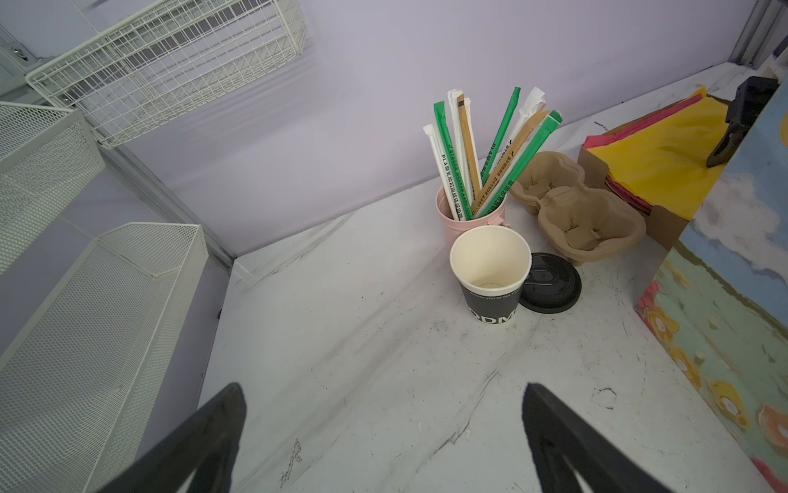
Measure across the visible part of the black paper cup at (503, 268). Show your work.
Real size ≈ 8.3 cm
Opposite edges: (461, 287), (531, 256)
Size in pixels = √((531 - 461)² + (287 - 256)²) = 77 px
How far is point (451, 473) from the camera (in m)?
0.297
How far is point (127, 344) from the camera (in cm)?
39.2
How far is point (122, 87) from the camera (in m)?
0.413
